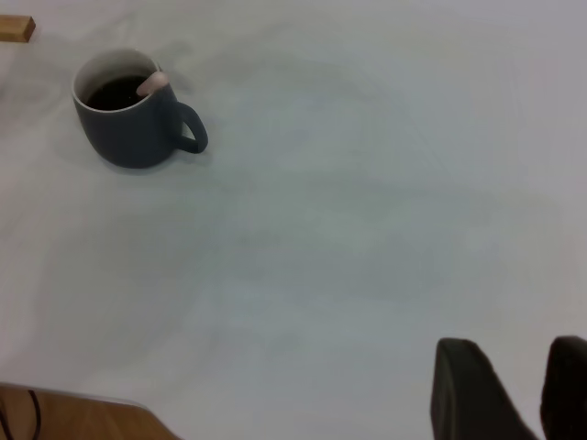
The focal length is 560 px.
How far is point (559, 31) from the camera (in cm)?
69.6
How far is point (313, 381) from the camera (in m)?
0.474
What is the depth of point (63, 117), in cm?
61.6
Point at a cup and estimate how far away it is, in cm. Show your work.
Pixel: (139, 135)
Endpoints: (86, 135), (172, 92)
Apparent span = √((172 - 86)² + (135 - 92)²) = 96 px
Real span ≈ 9.8 cm
Distance = focal length · real span / apparent span = 560 · 9.8 / 96 = 57.2 cm
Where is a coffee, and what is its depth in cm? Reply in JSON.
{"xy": [116, 95], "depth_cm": 56.5}
